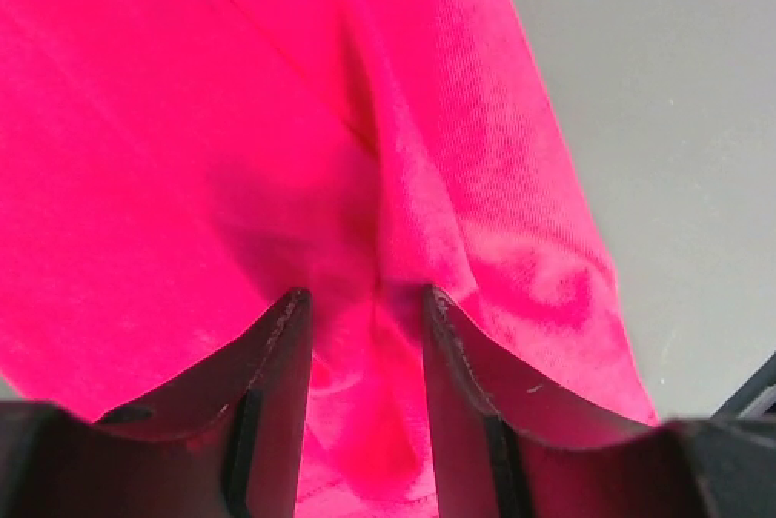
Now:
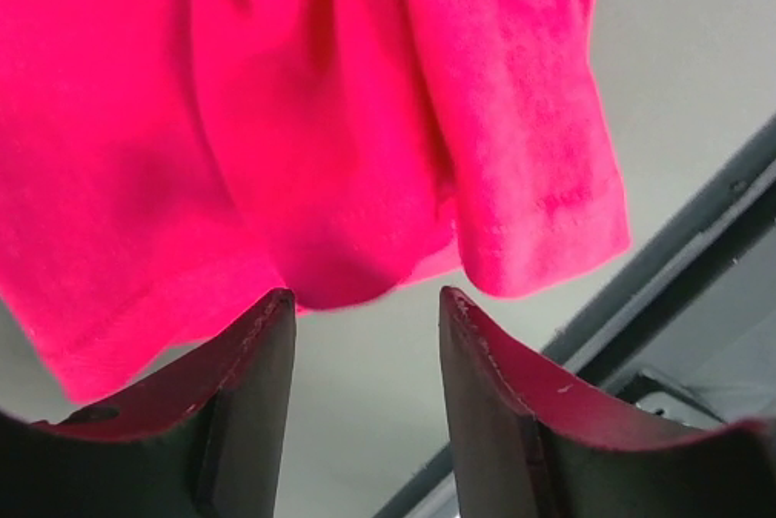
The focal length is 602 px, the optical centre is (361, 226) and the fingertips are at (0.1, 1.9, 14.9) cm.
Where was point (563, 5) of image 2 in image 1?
[586, 294]
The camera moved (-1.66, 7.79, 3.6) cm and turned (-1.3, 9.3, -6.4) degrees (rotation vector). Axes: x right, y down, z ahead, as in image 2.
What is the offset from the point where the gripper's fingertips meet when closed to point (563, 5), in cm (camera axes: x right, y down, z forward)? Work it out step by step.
In image 1: (586, 294)
Lens distortion: small
Corrected for the turn = (586, 294) rotated by (1.3, -9.3, 6.4) degrees = (472, 296)
Disparity in y = 296 − 5 = 291 px
Pixels from centre = 296 − 226 = 70 px
Depth = (focal length × move down − pixels from centre × move ahead) / disparity = (602 × 7.79 − 70 × 3.6) / 291 = (4689.58 − 252) / 291 = 4437.58 / 291 = 15.2 cm
Right of the camera = (x − centre x) × depth / focal length = (563 − 361) × 15.2 / 602 = 5.1 cm
Down from the camera = (y − centre y) × depth / focal length = (5 − 226) × 15.2 / 602 = -5.6 cm
From the fingertips = (right, down, depth) − fingertips = (5.1, -5.6, 15.2) − (0.1, 1.9, 14.9) = (5.0, -7.5, 0.3) cm
Between the fingers? no
